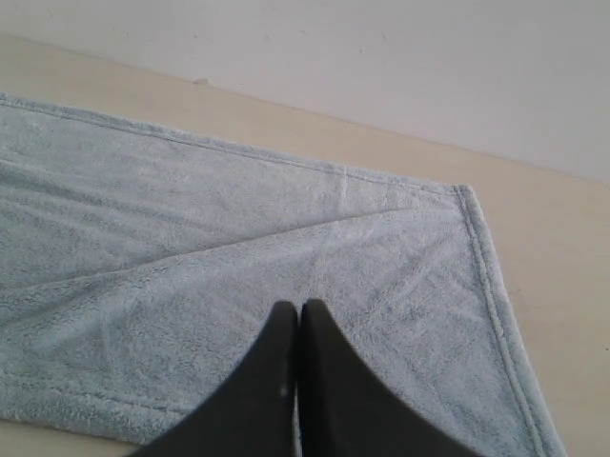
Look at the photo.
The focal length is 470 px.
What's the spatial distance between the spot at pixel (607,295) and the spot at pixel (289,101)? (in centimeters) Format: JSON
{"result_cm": 44.5}

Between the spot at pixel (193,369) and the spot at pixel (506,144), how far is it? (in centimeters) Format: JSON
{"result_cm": 53.4}

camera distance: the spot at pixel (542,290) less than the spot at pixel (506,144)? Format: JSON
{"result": true}

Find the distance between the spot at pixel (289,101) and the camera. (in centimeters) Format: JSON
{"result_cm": 66.7}

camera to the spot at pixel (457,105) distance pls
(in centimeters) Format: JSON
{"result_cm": 63.1}

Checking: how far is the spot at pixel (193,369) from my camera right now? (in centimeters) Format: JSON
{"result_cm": 29.9}

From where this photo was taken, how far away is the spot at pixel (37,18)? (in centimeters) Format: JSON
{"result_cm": 65.0}

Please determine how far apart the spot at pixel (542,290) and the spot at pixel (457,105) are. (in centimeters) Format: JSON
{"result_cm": 28.9}

